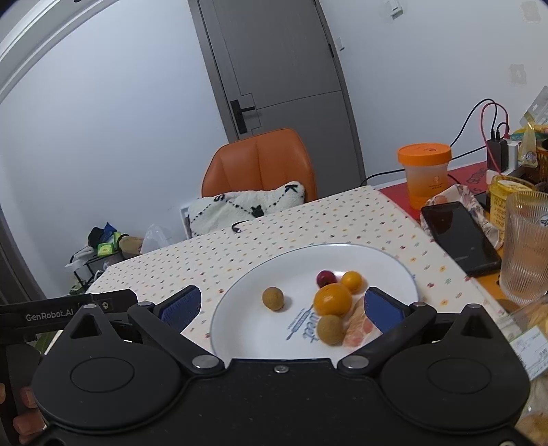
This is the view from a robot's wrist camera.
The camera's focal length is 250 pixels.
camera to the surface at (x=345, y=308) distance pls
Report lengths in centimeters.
About 23.3 cm.
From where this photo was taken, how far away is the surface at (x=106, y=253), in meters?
About 1.572 m.
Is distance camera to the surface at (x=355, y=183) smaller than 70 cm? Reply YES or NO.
NO.
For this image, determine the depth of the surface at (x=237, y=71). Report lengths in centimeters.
About 144.7 cm.
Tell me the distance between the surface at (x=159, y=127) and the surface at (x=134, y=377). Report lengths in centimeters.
About 184.3 cm.
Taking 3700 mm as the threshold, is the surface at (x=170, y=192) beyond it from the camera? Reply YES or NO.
NO.
